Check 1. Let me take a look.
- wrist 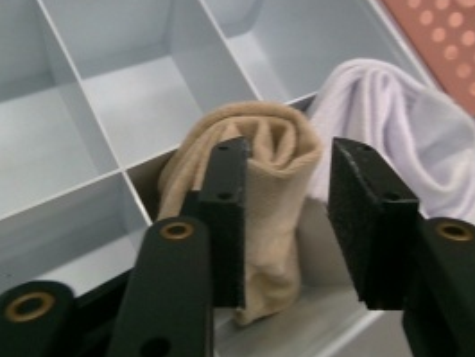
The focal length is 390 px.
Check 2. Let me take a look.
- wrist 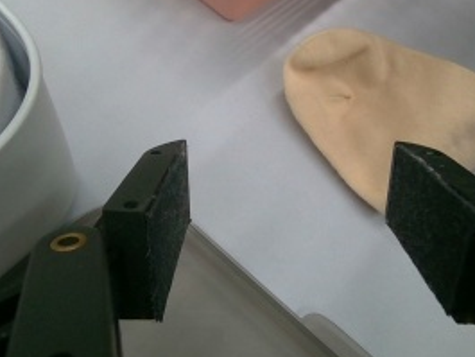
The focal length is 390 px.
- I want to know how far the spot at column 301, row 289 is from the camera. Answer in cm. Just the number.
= 17.1
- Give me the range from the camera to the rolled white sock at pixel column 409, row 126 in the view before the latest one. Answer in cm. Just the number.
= 14.8
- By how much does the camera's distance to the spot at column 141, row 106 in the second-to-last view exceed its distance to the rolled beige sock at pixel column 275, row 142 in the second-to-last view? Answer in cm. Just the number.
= 8.3
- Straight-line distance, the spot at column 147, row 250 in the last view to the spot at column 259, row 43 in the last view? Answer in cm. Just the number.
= 18.1
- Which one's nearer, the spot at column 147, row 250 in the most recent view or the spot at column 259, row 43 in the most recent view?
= spot at column 147, row 250 in the most recent view
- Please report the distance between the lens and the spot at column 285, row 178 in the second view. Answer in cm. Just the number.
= 19.2
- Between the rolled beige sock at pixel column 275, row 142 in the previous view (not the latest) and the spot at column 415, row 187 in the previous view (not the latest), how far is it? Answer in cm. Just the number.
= 5.3
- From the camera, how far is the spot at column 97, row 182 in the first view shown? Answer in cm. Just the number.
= 12.9
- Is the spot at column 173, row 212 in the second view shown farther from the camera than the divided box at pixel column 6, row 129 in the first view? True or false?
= False
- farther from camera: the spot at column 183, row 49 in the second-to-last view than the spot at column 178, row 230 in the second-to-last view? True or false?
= True
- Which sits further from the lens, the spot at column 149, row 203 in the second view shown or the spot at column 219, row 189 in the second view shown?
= spot at column 219, row 189 in the second view shown
